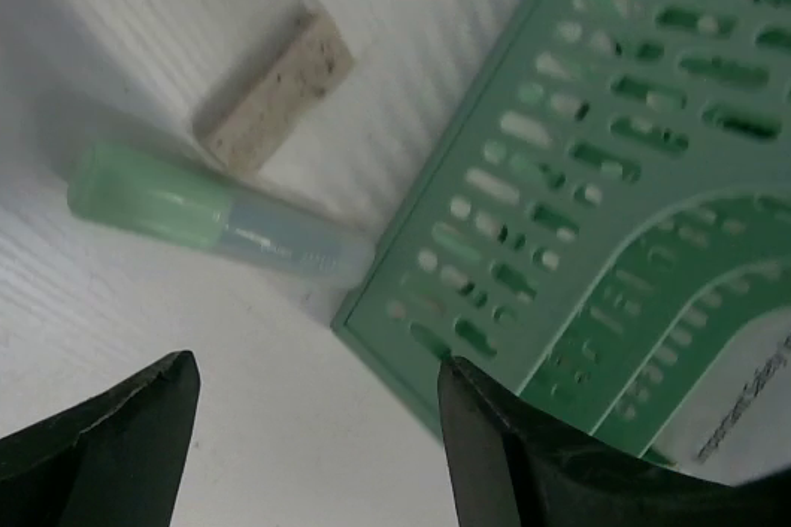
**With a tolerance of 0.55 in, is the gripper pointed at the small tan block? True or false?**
false

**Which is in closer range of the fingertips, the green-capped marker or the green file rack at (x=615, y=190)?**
the green-capped marker

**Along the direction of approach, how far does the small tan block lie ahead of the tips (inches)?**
3.2 in

